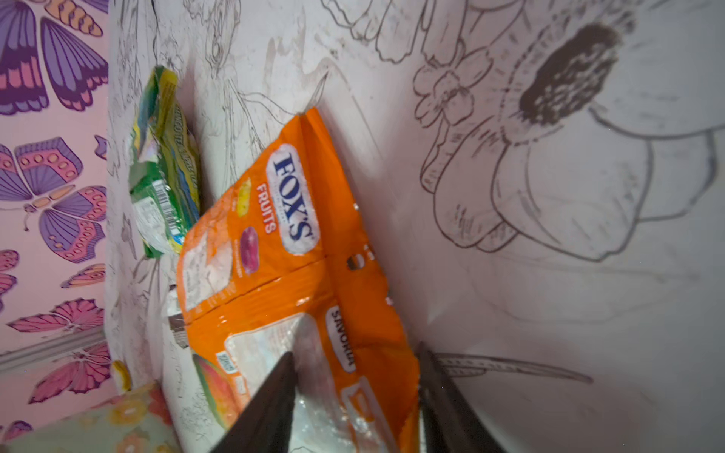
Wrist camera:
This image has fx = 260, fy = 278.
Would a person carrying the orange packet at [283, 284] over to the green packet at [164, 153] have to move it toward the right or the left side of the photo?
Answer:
left
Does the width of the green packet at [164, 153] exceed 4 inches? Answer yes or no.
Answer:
No.
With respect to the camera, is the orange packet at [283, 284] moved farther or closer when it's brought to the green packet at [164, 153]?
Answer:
farther
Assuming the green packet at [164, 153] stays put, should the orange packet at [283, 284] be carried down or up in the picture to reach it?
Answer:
up
